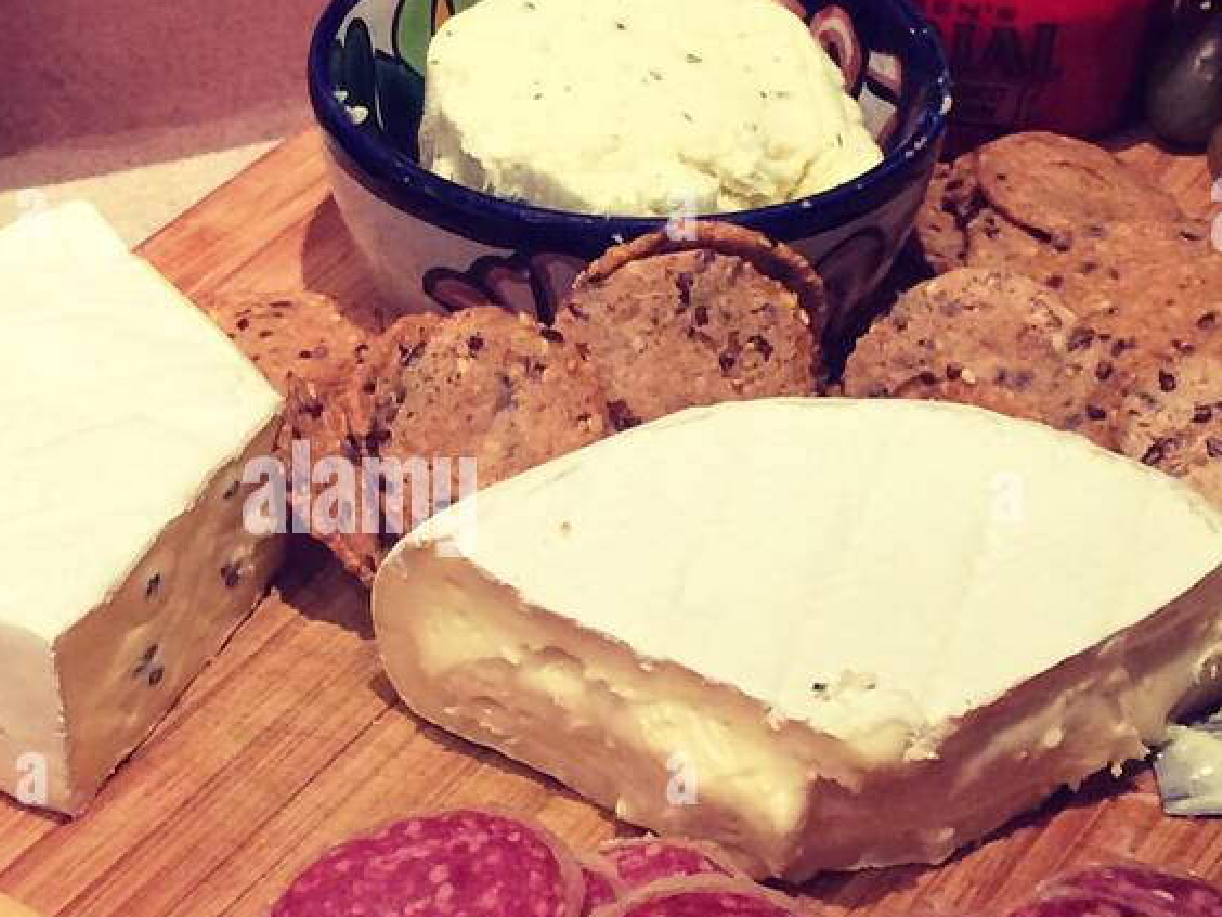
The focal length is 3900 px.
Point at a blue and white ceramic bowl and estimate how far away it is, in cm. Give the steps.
Pixel: (547, 239)
Edge pixels: (323, 120), (943, 83)
Size in pixels = sqrt((943 - 323)^2 + (120 - 83)^2) = 621 px
Actual size ≈ 10.7 cm
Distance = focal length * actual size / size in pixels = 3900 * 10.7 / 621 = 67.2 cm
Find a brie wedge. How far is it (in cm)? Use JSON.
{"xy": [824, 621], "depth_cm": 58.9}
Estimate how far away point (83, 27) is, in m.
0.795
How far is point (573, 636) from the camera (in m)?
0.592
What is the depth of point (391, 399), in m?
0.629
